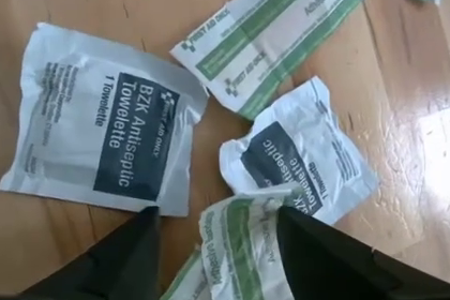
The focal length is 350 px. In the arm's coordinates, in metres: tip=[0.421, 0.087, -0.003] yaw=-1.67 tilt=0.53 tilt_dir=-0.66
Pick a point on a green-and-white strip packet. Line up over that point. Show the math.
Green-and-white strip packet: pixel (250, 46)
Going straight down, the gripper lands at: (223, 219)
Offset right in the image ~ 0.011 m
Offset up in the image ~ 0.058 m
Image right, in the arm's axes = (cos(yaw), sin(yaw)) = (cos(-1.67), sin(-1.67)) = (-0.099, -0.995)
Image up, in the arm's axes = (-sin(yaw), cos(yaw)) = (0.995, -0.099)
Move = offset right * image right + offset up * image up = 0.011 * (-0.099, -0.995) + 0.058 * (0.995, -0.099) = (0.057, -0.017) m
Target = tip + move = (0.421, 0.087) + (0.057, -0.017) = (0.478, 0.070) m
Distance to move = sqrt(0.057**2 + (-0.017)**2) = 0.059 m
Lined up already (within 0.02 m)? 0.059 >= 0.02, so no
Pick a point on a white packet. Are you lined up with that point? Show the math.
White packet: pixel (114, 104)
Going straight down, the gripper lands at: (223, 219)
Offset right in the image ~ -0.035 m
Offset up in the image ~ 0.035 m
Image right, in the arm's axes = (cos(yaw), sin(yaw)) = (cos(-1.67), sin(-1.67)) = (-0.099, -0.995)
Image up, in the arm's axes = (-sin(yaw), cos(yaw)) = (0.995, -0.099)
Move = offset right * image right + offset up * image up = -0.035 * (-0.099, -0.995) + 0.035 * (0.995, -0.099) = (0.038, 0.031) m
Target = tip + move = (0.421, 0.087) + (0.038, 0.031) = (0.459, 0.118) m
Distance to move = sqrt(0.038**2 + 0.031**2) = 0.049 m
Lined up (within 0.02 m)? 0.049 >= 0.02, so no
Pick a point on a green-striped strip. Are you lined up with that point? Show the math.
Green-striped strip: pixel (304, 48)
Going straight down, the gripper lands at: (223, 219)
Offset right in the image ~ 0.034 m
Offset up in the image ~ 0.062 m
Image right, in the arm's axes = (cos(yaw), sin(yaw)) = (cos(-1.67), sin(-1.67)) = (-0.099, -0.995)
Image up, in the arm's axes = (-sin(yaw), cos(yaw)) = (0.995, -0.099)
Move = offset right * image right + offset up * image up = 0.034 * (-0.099, -0.995) + 0.062 * (0.995, -0.099) = (0.058, -0.040) m
Target = tip + move = (0.421, 0.087) + (0.058, -0.040) = (0.479, 0.047) m
Distance to move = sqrt(0.058**2 + (-0.040)**2) = 0.070 m
Lined up (within 0.02 m)? 0.070 >= 0.02, so no
